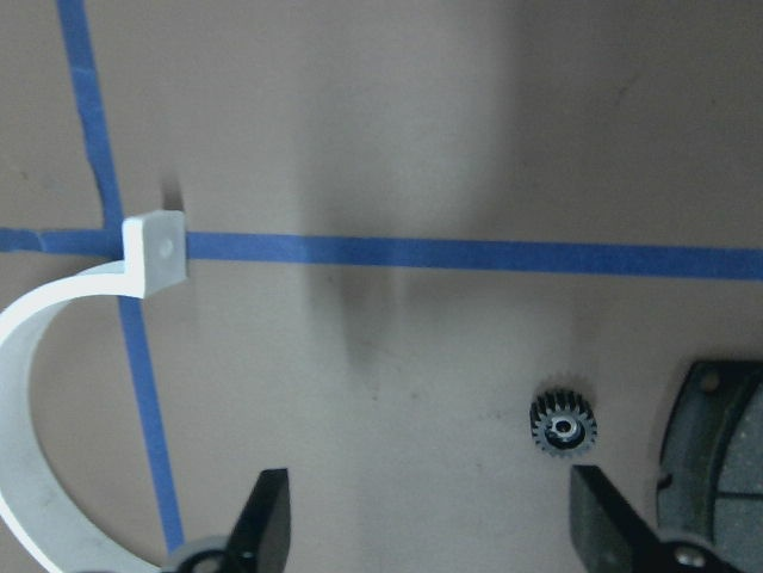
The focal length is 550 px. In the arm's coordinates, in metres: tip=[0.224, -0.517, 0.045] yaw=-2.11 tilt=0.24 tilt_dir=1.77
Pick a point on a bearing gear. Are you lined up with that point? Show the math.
Bearing gear: pixel (563, 423)
Spot straight below the gripper: (440, 414)
Offset right in the image ~ 0.042 m
Offset up in the image ~ 0.002 m
Image right, in the arm's axes = (cos(yaw), sin(yaw)) = (cos(-2.11), sin(-2.11)) = (-0.513, -0.858)
Image up, in the arm's axes = (-sin(yaw), cos(yaw)) = (0.858, -0.513)
Move = offset right * image right + offset up * image up = 0.042 * (-0.513, -0.858) + 0.002 * (0.858, -0.513) = (-0.020, -0.037) m
New position = tip + move = (0.224, -0.517) + (-0.020, -0.037) = (0.204, -0.554) m
Length of the move = sqrt((-0.020)**2 + (-0.037)**2) = 0.042 m
Lined up (within 0.02 m)? 0.042 >= 0.02, so no
